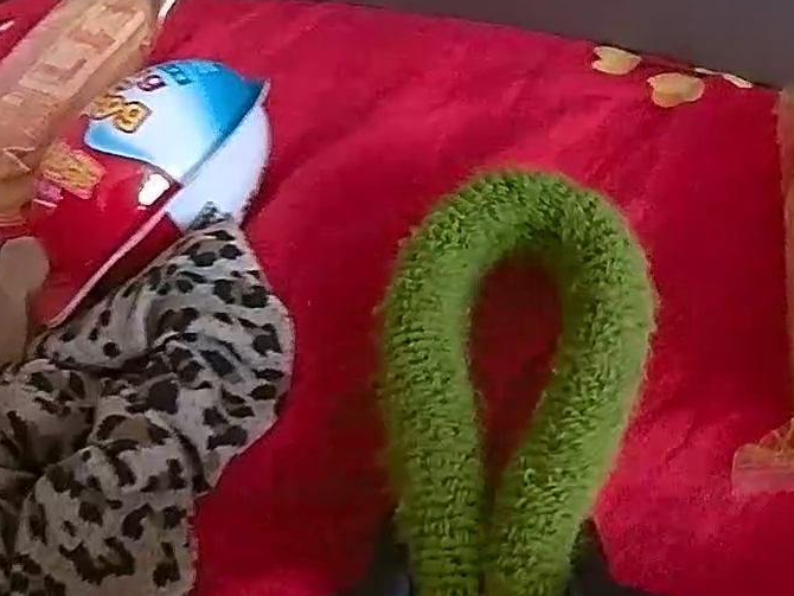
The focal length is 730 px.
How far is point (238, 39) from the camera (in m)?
0.197
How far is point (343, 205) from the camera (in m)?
0.160
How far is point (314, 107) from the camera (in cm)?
17.8
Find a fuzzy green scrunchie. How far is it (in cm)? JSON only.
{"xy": [487, 553], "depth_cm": 10.1}
